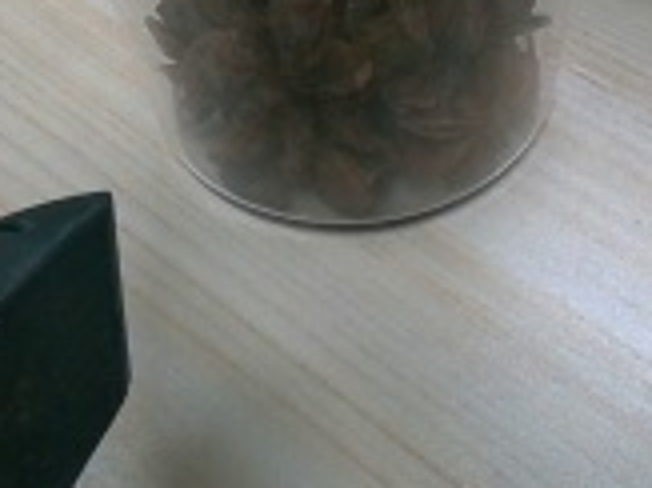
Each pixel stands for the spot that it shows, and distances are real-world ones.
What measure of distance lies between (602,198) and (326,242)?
4.1cm

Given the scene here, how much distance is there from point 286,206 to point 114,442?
3.8 centimetres

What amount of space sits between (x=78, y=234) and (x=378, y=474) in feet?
0.16

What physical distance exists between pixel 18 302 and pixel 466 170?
6.9 centimetres

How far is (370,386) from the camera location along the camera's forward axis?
114mm

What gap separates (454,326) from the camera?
4.62 inches

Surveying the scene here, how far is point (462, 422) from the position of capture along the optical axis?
4.34 inches

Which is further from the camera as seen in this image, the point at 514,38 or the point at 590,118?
the point at 590,118

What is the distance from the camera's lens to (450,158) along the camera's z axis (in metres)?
0.12

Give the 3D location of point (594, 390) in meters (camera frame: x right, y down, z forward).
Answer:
(0.035, 0.019, 0.111)

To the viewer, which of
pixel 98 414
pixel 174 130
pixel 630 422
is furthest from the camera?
pixel 174 130

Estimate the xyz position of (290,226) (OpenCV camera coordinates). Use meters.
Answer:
(-0.005, -0.003, 0.129)

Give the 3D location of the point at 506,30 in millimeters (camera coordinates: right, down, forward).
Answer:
(23, -27, 105)

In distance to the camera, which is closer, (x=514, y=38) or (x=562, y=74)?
(x=514, y=38)

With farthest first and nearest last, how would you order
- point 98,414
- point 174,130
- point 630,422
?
point 174,130
point 630,422
point 98,414

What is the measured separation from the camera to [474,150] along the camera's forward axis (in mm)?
120

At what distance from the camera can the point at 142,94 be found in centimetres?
14.5

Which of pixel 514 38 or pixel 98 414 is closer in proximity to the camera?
pixel 98 414

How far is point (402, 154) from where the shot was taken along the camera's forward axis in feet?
0.38

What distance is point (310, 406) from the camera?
114 mm

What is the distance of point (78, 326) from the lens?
0.08m

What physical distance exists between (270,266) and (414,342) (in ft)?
0.08

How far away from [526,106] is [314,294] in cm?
4.0
